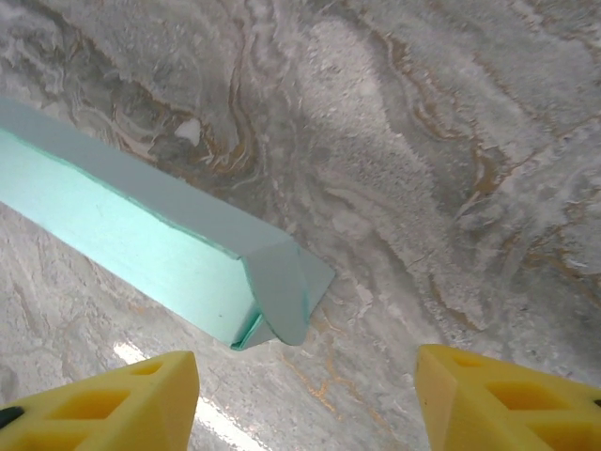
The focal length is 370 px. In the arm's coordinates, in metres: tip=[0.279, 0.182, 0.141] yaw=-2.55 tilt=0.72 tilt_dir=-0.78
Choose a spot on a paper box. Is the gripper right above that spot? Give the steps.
Paper box: pixel (220, 267)
Where the gripper would land: (343, 341)
Offset right in the picture ≈ -0.033 m
Offset up in the picture ≈ 0.030 m
Picture right, in the arm's axes = (cos(yaw), sin(yaw)) = (cos(-2.55), sin(-2.55)) = (-0.830, -0.558)
Picture up, in the arm's axes = (-sin(yaw), cos(yaw)) = (0.558, -0.830)
Move = offset right × picture right + offset up × picture up = -0.033 × (-0.830, -0.558) + 0.030 × (0.558, -0.830) = (0.044, -0.006) m
Target = tip + move = (0.279, 0.182) + (0.044, -0.006) = (0.323, 0.176) m
Distance to move = √(0.044² + (-0.006)²) = 0.044 m
Lined up (within 0.02 m)? 0.044 ≥ 0.02, so no
